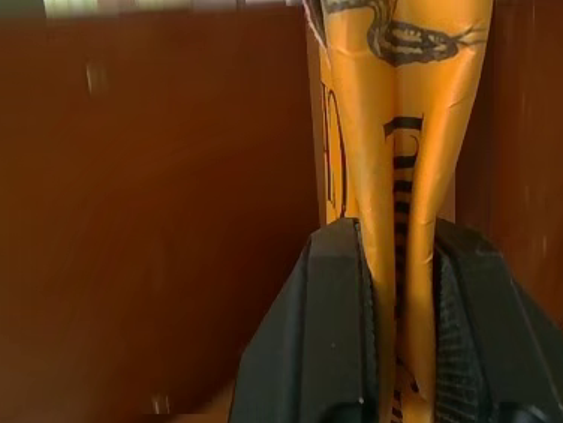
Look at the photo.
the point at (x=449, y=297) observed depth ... 7.3cm
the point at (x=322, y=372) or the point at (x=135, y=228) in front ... the point at (x=322, y=372)
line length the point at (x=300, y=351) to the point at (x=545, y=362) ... 2.7cm
